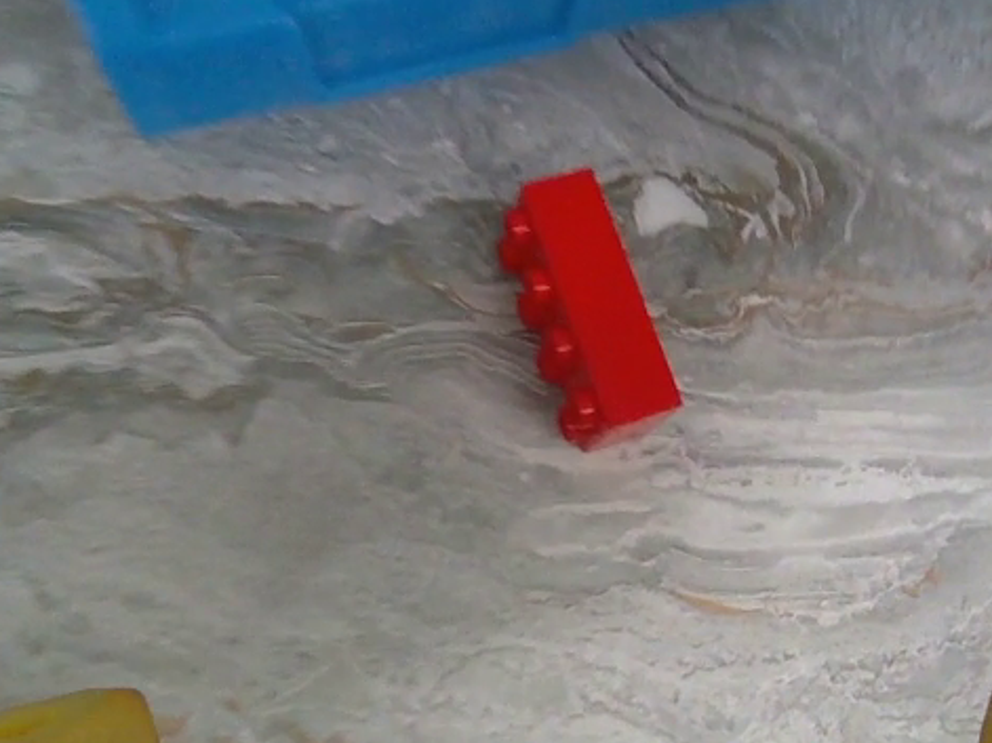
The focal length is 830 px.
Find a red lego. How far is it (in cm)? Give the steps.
Location: (588, 304)
Edge pixels: (533, 182), (628, 428)
Size in the image = sqrt((628 - 533)^2 + (428 - 182)^2) = 264 px
Real size ≈ 6.4 cm
Distance = focal length * real size / size in the image = 830 * 6.4 / 264 = 20.1 cm
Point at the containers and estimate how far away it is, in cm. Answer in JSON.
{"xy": [397, 24], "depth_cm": 18.7}
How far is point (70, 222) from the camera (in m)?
0.212
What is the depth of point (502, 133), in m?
0.236
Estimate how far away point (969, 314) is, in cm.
24.7
